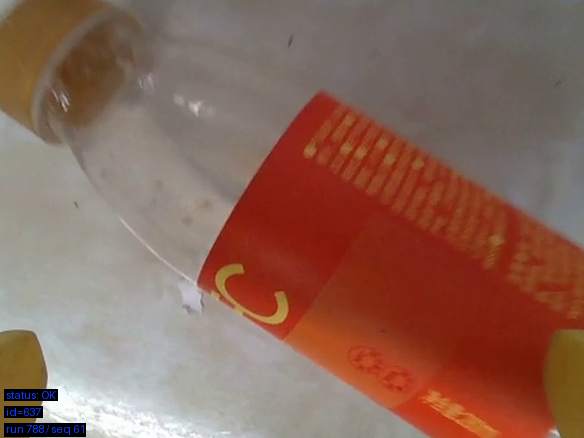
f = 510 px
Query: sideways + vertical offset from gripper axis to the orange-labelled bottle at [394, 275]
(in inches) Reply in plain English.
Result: 0.8 inches right and 0.4 inches up in the gripper's own frame.
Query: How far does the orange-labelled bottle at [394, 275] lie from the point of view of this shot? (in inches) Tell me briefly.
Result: Roughly 3.9 inches from the viewpoint.
